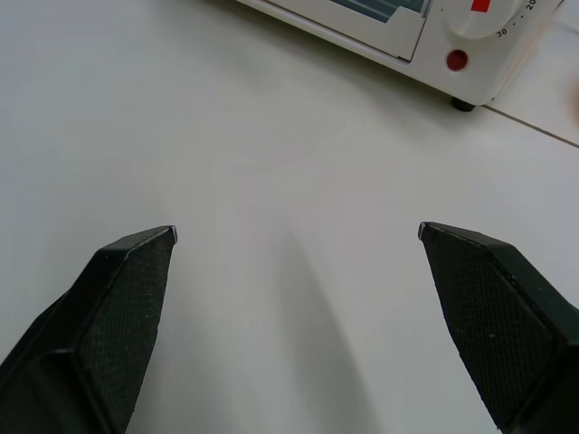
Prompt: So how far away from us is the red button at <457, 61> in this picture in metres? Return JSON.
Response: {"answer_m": 0.205}

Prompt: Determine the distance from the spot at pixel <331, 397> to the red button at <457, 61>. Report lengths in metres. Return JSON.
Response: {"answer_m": 0.192}

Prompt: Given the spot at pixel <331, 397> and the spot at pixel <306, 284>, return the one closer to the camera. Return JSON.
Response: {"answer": "spot at pixel <331, 397>"}

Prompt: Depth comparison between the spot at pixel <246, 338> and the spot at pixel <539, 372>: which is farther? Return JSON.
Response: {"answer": "spot at pixel <246, 338>"}

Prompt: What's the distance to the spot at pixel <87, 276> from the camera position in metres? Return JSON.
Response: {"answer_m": 0.066}

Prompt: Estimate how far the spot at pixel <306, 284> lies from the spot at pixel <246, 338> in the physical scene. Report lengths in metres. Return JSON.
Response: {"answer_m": 0.036}

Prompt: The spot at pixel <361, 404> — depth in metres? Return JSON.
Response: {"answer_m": 0.130}

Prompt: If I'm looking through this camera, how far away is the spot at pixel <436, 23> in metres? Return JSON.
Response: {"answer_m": 0.201}

